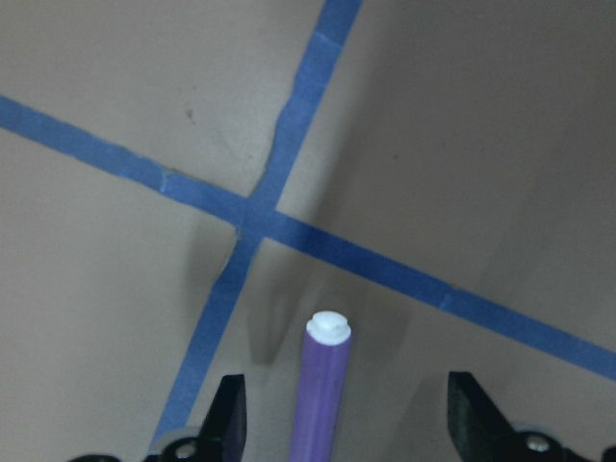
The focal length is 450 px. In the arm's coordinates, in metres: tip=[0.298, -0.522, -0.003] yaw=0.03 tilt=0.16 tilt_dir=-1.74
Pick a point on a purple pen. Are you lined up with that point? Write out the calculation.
Purple pen: at (325, 350)
Going straight down, the gripper lands at: (345, 392)
Gap right in the picture ≈ -0.006 m
Gap up in the picture ≈ 0.021 m
Picture right, in the arm's axes = (cos(yaw), sin(yaw)) = (cos(0.03), sin(0.03)) = (1.000, 0.030)
Picture up, in the arm's axes = (-sin(yaw), cos(yaw)) = (-0.030, 1.000)
Move = gap right × picture right + gap up × picture up = -0.006 × (1.000, 0.030) + 0.021 × (-0.030, 1.000) = (-0.007, 0.021) m
Target = tip + move = (0.298, -0.522) + (-0.007, 0.021) = (0.291, -0.501) m
Distance to move = √((-0.007)² + 0.021²) = 0.022 m
Lined up (within 0.02 m)? 0.022 ≥ 0.02, so no
